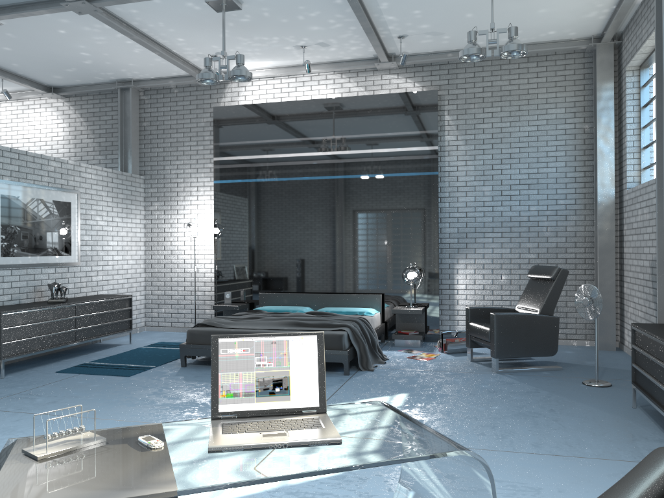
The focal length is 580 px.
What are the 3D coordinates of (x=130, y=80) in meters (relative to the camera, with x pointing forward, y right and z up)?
(9.09, -3.19, 2.67)

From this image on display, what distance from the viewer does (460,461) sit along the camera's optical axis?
5.93ft

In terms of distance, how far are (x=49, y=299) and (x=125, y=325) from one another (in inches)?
48.8

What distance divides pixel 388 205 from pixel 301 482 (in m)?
5.39

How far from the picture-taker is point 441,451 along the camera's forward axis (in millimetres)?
1618

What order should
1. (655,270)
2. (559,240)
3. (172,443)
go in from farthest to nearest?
(559,240) → (655,270) → (172,443)

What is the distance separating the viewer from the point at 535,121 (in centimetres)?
777

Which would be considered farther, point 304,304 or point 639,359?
point 304,304

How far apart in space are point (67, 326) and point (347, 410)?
573 centimetres

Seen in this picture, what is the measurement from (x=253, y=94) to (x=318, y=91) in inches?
41.2

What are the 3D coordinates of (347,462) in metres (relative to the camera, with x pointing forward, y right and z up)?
(1.54, 0.04, -0.57)

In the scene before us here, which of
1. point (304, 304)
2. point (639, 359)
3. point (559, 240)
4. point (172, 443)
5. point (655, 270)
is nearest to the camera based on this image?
point (172, 443)

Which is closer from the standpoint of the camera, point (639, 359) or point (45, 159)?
point (639, 359)

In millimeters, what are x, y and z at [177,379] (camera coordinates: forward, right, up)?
(5786, -1556, -1308)

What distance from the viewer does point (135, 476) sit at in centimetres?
145

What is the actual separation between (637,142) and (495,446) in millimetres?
4926

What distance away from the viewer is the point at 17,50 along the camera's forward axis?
304 inches

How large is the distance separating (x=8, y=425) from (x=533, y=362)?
17.0ft

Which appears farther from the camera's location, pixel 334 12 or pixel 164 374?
pixel 334 12

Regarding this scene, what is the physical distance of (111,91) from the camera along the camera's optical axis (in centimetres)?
947

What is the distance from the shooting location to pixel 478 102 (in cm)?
797

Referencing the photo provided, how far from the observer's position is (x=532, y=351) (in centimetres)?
602

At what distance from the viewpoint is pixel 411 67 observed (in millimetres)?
8205
